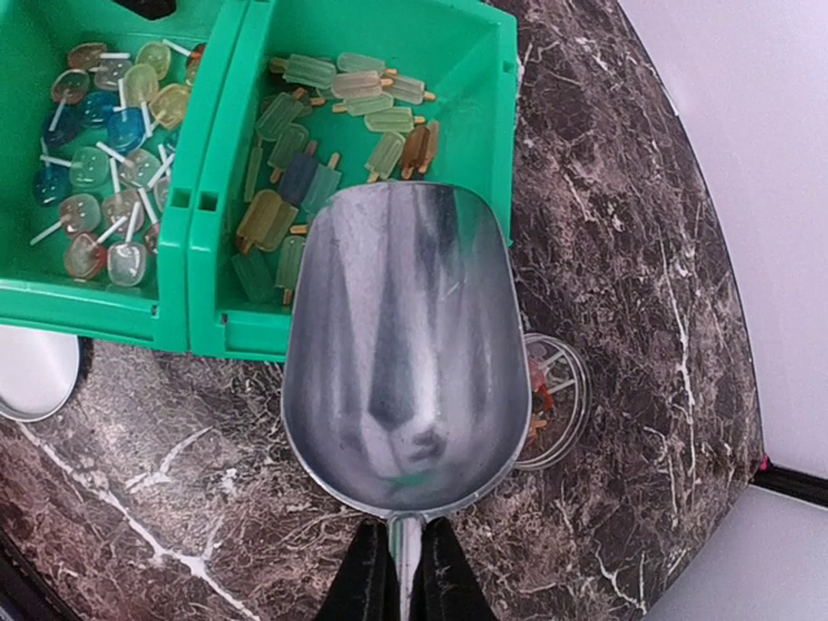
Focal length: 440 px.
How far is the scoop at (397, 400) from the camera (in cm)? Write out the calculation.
Actual size ~ 5.6 cm
Edges: (282, 400), (529, 400)
Size in the image = 529 - 282 = 247 px
Depth = focal length * actual size / size in the image = 440 * 5.6 / 247 = 10.0 cm
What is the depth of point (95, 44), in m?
0.171
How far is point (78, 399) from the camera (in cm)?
21.5
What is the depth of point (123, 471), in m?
0.225
